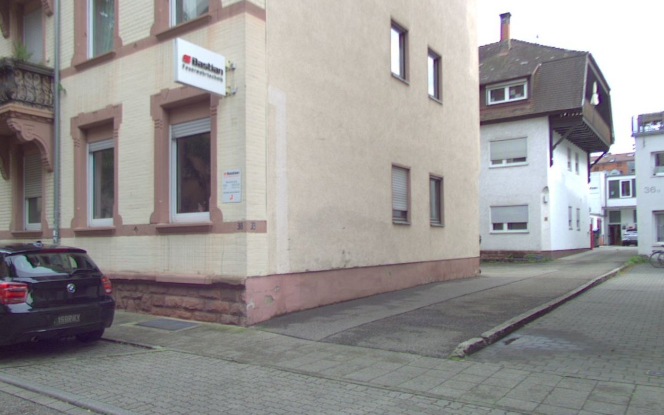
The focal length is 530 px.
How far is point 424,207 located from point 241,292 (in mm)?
7124

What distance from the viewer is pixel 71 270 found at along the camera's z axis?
6.43m

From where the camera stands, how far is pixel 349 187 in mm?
10658

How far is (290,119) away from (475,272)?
33.7 feet

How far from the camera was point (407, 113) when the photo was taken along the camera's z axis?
43.2ft

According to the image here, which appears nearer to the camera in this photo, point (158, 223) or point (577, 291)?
point (158, 223)

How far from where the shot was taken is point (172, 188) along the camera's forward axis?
9187 millimetres

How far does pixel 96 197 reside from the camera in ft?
35.4

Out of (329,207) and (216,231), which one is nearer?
(216,231)

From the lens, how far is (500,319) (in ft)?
28.4

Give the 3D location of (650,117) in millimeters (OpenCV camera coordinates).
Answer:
(16556, -4562, 29985)

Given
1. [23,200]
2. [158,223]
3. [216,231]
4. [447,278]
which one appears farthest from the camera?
[447,278]

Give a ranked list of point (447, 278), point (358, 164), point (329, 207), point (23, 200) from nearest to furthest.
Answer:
point (329, 207), point (358, 164), point (23, 200), point (447, 278)

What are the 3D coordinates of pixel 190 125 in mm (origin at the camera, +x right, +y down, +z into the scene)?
(-2439, -1376, 8970)

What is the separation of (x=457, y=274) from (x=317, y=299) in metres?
7.38

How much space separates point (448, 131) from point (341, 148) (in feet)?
20.1

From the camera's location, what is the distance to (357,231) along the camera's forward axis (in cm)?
1086

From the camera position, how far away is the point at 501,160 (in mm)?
30066

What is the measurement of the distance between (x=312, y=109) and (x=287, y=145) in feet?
3.56

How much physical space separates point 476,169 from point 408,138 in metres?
5.26

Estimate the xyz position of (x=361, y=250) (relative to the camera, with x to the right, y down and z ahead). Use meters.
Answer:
(0.58, 0.86, 10.97)

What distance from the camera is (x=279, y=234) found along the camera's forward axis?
861 centimetres
